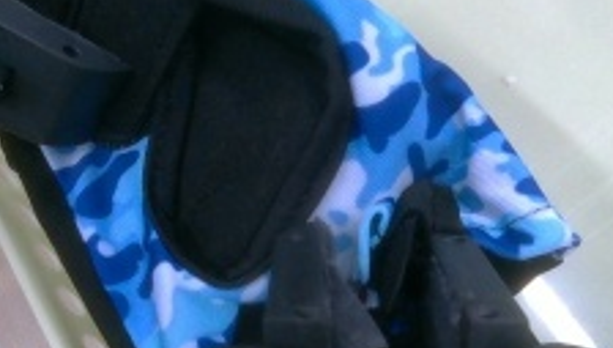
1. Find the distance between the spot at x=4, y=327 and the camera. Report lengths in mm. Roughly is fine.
190
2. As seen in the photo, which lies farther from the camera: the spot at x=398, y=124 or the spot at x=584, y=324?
spot at x=584, y=324
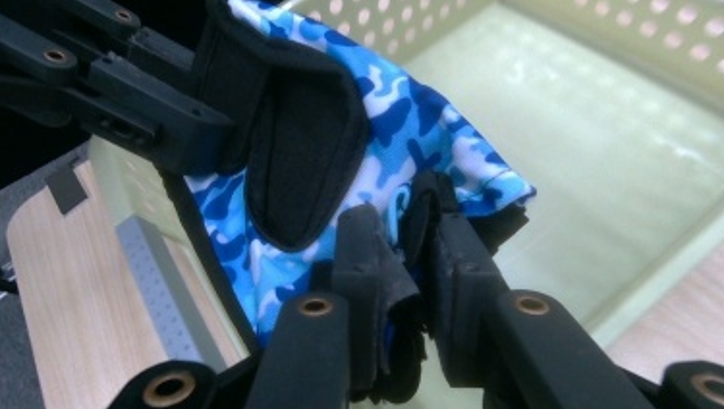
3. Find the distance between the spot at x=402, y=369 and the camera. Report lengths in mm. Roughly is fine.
89
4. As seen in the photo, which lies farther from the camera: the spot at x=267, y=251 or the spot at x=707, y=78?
spot at x=707, y=78
